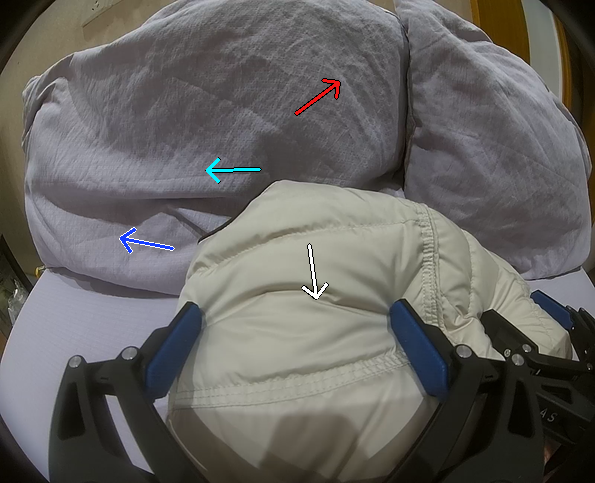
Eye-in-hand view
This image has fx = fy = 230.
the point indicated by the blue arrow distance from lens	19 centimetres
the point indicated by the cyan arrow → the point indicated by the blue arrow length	13 centimetres
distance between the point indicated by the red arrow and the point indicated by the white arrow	17 centimetres
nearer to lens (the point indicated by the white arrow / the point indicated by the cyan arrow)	the point indicated by the white arrow
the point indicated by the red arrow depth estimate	15 centimetres
